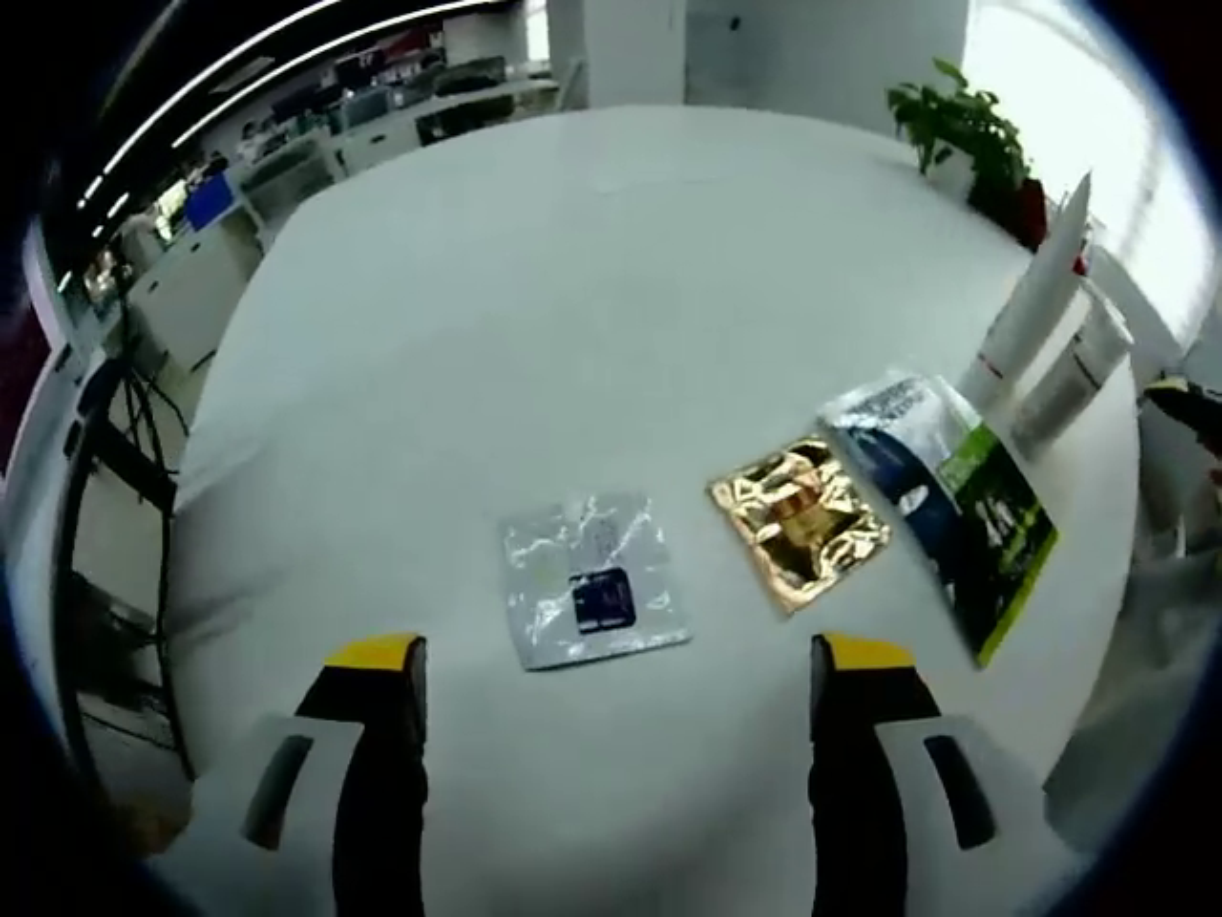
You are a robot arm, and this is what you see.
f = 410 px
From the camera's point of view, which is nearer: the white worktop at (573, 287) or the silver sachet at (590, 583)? The silver sachet.
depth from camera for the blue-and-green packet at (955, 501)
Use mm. Approximately 155 mm.
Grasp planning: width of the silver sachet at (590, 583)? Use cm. Approximately 6.4 cm.
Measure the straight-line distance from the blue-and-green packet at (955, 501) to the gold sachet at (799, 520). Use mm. Approximately 97 mm.
